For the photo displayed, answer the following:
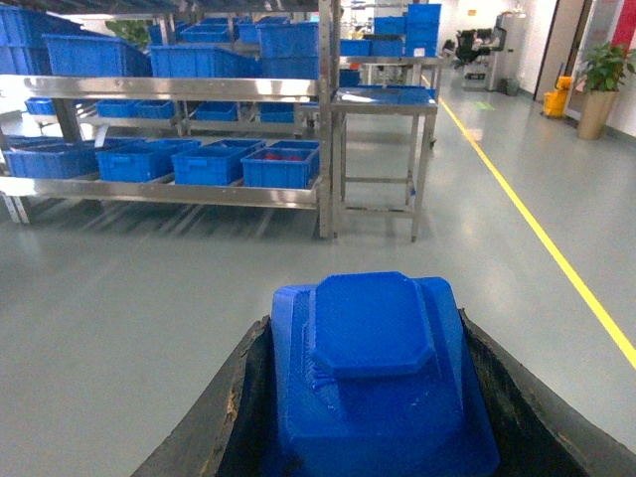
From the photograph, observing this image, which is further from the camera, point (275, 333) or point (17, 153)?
point (17, 153)

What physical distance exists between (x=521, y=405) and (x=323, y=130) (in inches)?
81.11

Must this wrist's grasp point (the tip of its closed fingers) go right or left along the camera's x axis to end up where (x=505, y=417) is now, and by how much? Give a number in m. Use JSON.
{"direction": "right", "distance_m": 0.021}

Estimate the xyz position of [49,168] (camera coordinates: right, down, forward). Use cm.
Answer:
(-152.7, -43.5, 219.3)

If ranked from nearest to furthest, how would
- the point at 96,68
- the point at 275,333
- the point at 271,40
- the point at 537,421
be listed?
the point at 537,421 → the point at 275,333 → the point at 96,68 → the point at 271,40

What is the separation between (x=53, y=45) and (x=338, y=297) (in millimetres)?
2369

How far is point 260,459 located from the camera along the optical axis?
72 mm

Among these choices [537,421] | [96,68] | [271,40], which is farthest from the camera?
[271,40]

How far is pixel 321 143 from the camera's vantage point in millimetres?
2074

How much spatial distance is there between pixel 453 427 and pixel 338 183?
221.9 centimetres

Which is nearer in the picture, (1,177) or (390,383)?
(390,383)

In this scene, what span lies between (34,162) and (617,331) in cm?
298.7

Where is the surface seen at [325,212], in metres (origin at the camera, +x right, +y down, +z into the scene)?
(-0.014, -0.201, 2.281)

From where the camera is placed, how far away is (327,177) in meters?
2.19

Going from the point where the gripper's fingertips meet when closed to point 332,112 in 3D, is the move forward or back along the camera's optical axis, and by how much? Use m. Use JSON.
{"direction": "forward", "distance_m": 1.942}

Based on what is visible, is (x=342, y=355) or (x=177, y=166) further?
(x=177, y=166)

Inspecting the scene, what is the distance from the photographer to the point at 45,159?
85.45 inches

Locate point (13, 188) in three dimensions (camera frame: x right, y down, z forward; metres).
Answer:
(-1.803, -0.341, 2.297)

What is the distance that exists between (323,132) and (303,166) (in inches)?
7.75

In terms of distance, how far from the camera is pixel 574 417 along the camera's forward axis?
6.6 centimetres

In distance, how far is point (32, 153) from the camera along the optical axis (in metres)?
2.18

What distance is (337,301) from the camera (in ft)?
0.26

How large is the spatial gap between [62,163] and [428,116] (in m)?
1.97

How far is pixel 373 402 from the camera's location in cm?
7.1

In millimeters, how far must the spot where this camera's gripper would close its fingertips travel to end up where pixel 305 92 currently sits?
1905

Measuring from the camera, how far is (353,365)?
0.07 m

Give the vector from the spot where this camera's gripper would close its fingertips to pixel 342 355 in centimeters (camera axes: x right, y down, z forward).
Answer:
(-0.6, -0.4, -2.9)
